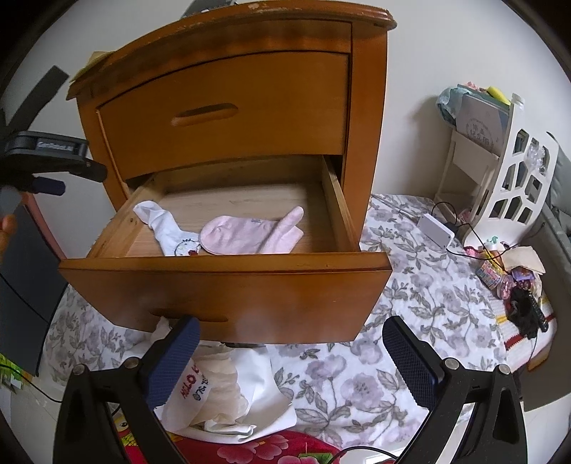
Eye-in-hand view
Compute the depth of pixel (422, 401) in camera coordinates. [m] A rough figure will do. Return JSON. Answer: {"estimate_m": 0.06}
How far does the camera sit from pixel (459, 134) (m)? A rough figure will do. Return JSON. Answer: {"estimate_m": 0.48}
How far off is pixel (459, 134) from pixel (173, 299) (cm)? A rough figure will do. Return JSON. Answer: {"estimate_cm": 84}
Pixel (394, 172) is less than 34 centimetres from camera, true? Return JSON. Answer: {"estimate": false}
